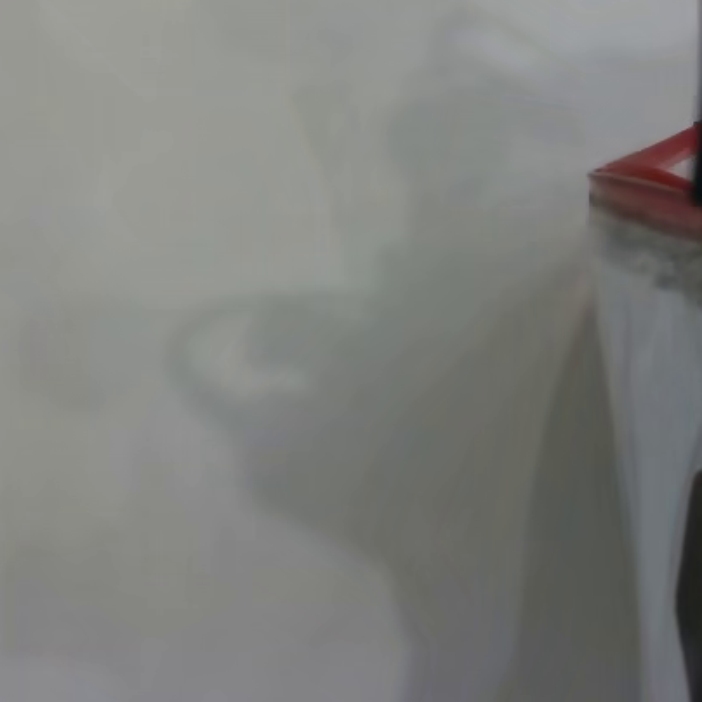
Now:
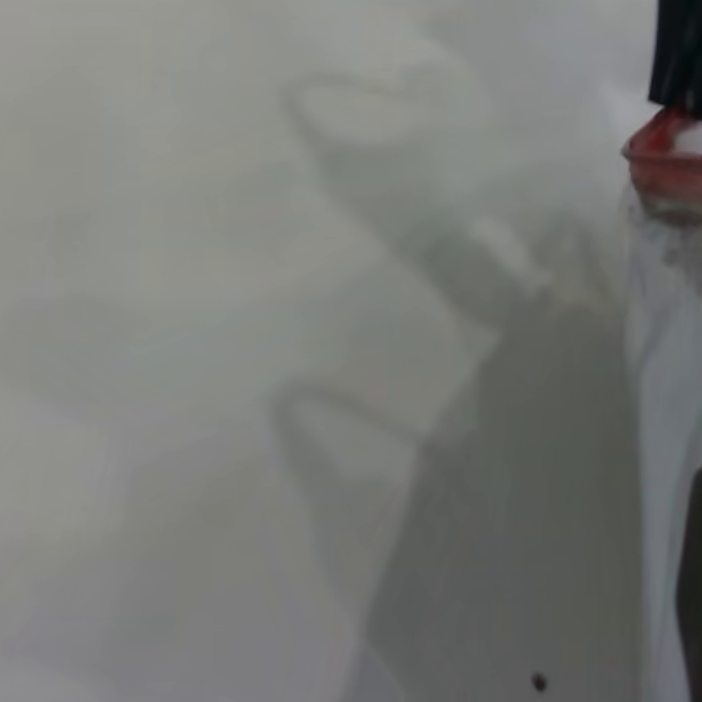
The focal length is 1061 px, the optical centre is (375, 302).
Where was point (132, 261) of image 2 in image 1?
[38, 366]
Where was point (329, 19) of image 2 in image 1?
[230, 62]
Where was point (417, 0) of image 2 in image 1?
[323, 27]
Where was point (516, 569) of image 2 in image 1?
[482, 655]
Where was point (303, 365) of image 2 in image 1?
[233, 457]
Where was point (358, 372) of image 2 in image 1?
[294, 456]
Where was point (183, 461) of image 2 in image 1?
[110, 588]
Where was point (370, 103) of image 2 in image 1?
[282, 149]
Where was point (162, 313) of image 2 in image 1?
[75, 421]
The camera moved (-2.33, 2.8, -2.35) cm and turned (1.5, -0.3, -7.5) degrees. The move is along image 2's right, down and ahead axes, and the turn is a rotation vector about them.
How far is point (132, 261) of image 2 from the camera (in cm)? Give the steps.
In image 1: (38, 366)
Lens distortion: small
Without the rotation = (38, 366) rotated by (-1.5, 0.3, 7.5) degrees = (36, 350)
Parallax in x = 36 - 132 = -96 px
Pixels from centre = 36 - 375 = -339 px
Depth = (focal length · move right - pixels from centre · move ahead) / parallax = (1061 · (-2.33) - (-339) · (-2.35)) / (-96) = (-2472.13 - 796.65) / (-96) = -3268.78 / (-96) = 34.0 cm
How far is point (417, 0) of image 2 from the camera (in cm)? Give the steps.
In image 1: (323, 27)
Lens distortion: small
Without the rotation = (323, 27) rotated by (-1.5, 0.3, 7.5) degrees = (363, 52)
Parallax in x = 363 - 417 = -54 px
Pixels from centre = 363 - 375 = -12 px
Depth = (focal length · move right - pixels from centre · move ahead) / parallax = (1061 · (-2.33) - (-12) · (-2.35)) / (-54) = (-2472.13 - 28.2) / (-54) = -2500.33 / (-54) = 46.3 cm
